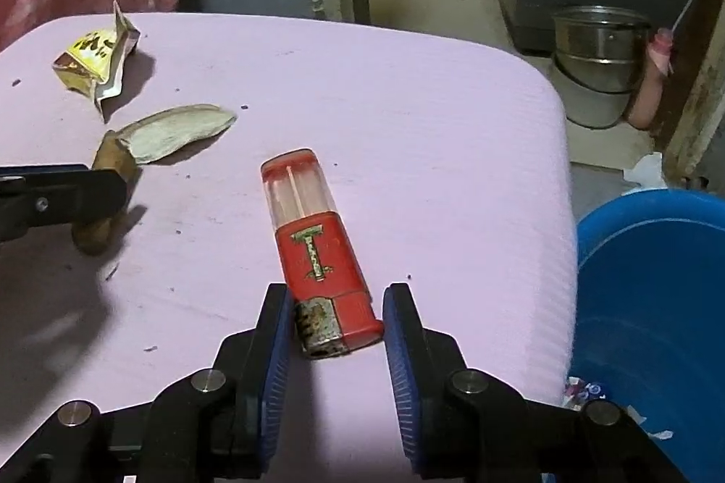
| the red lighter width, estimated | 22 mm |
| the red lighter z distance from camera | 119 mm |
